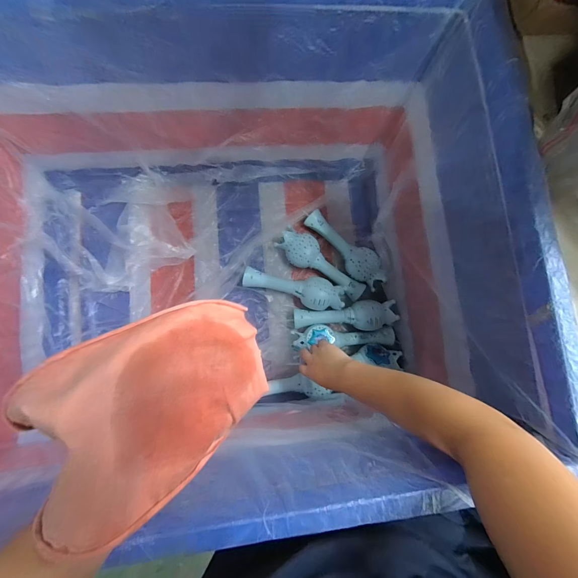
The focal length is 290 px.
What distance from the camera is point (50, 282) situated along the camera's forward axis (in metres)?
0.641

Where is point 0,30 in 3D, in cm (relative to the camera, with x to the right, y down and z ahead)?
(-36.3, -32.4, 36.8)

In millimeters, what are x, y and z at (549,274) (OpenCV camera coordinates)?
(289, -17, 326)

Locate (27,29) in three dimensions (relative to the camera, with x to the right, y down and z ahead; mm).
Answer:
(-328, -326, 368)

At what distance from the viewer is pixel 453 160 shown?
0.454 metres

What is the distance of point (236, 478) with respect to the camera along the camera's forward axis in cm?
32.6

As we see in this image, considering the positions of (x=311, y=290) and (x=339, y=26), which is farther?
(x=311, y=290)

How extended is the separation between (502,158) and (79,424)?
499mm

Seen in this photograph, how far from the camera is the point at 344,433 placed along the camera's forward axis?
1.338 feet

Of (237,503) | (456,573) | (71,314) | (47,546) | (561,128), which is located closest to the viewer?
(47,546)

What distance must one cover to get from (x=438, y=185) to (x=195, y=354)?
47.3 cm

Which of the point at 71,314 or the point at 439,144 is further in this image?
the point at 71,314

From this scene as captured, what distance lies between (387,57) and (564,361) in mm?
483

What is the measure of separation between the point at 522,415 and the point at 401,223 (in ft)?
1.288

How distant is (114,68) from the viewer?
433 mm

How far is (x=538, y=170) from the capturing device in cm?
33.8

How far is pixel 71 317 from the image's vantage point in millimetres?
655

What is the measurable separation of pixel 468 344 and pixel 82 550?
489 mm

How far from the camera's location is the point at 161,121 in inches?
20.90

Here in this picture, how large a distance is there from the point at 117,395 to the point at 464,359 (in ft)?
1.567

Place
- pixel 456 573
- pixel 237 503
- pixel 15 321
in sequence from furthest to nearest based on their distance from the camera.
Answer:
pixel 15 321 → pixel 456 573 → pixel 237 503

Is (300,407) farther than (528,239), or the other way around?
(300,407)

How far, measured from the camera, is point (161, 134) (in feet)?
1.862
